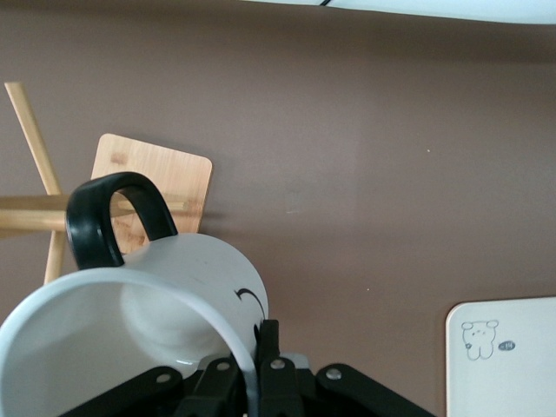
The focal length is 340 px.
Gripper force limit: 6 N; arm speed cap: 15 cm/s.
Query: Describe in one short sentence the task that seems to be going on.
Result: The gripper seems to be hanging a mug on a wooden rack or taking it off.
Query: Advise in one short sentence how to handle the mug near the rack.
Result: Keep a steady grip on the mug and move it slowly so its handle doesn't knock the rack.
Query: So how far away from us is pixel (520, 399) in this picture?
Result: 0.535 metres
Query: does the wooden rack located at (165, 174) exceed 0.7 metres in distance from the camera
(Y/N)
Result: N
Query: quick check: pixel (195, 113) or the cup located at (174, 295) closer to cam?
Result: The cup located at (174, 295)
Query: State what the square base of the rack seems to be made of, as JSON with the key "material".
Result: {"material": "wood"}
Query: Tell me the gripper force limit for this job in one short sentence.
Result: The gripper force limit is 6 N.
